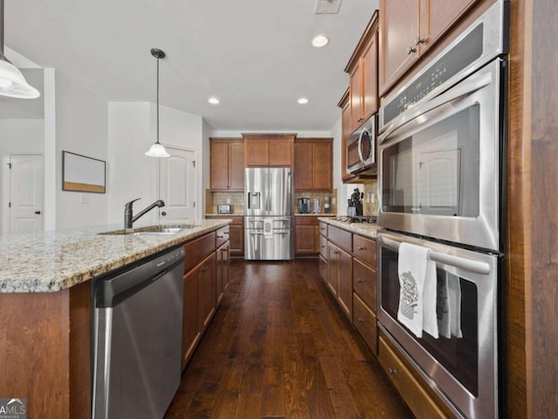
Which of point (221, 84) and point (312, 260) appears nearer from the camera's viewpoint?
point (221, 84)

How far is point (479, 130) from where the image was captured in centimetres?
73

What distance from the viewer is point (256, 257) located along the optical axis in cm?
465

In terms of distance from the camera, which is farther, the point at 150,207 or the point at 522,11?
the point at 150,207

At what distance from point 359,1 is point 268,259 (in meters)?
3.82

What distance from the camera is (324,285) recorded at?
3221 mm

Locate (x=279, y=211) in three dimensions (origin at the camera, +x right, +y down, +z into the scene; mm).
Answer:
(13, 36, 4660)

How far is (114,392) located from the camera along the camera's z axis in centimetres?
72

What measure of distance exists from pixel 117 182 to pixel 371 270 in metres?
4.19

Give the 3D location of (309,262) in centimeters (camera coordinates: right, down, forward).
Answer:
(56, 98, 463)

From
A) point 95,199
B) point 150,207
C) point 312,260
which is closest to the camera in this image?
point 150,207

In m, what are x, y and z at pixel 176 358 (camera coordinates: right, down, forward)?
(-0.50, 0.73, 1.22)

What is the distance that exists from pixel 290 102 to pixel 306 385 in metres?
3.63

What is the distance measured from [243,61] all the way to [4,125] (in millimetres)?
4749

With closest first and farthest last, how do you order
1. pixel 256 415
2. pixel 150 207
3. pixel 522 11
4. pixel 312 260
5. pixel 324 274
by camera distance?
1. pixel 522 11
2. pixel 256 415
3. pixel 150 207
4. pixel 324 274
5. pixel 312 260

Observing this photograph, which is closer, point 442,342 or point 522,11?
point 522,11

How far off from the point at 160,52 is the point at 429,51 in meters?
2.69

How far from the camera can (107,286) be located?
71 centimetres

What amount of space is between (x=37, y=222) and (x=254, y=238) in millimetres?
3881

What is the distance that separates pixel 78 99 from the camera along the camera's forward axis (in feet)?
11.3

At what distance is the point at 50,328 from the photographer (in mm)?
598

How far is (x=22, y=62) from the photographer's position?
2885mm

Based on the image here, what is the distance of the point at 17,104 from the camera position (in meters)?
3.81
